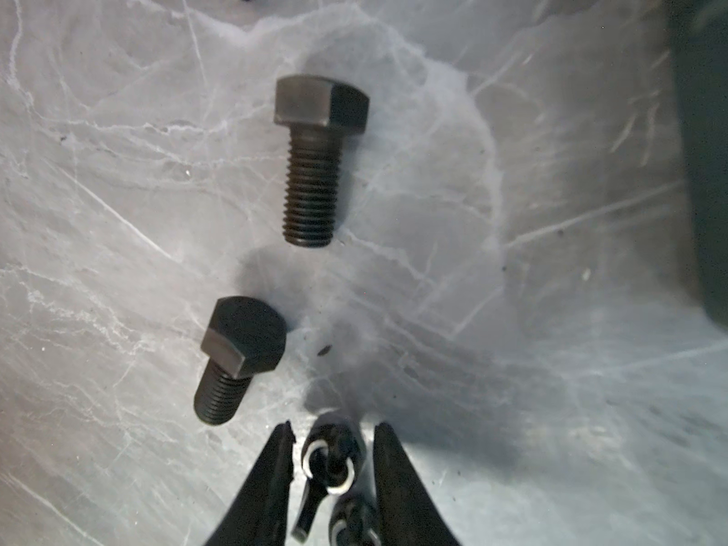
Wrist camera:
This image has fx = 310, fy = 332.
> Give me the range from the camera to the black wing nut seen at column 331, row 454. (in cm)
From the viewpoint of this photo, the black wing nut seen at column 331, row 454 is 10.2 centimeters away.
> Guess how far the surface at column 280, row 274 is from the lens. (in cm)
The surface at column 280, row 274 lies at roughly 10.3 centimeters from the camera.
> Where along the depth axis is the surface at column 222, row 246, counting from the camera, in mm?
The surface at column 222, row 246 sits 106 millimeters from the camera.
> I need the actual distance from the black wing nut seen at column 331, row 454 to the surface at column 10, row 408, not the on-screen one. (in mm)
The distance from the black wing nut seen at column 331, row 454 to the surface at column 10, row 408 is 178 millimeters.
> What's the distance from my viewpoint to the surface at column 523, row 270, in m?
Measured from the camera, the surface at column 523, row 270 is 0.090 meters away.
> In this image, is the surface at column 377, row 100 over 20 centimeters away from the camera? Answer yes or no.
No
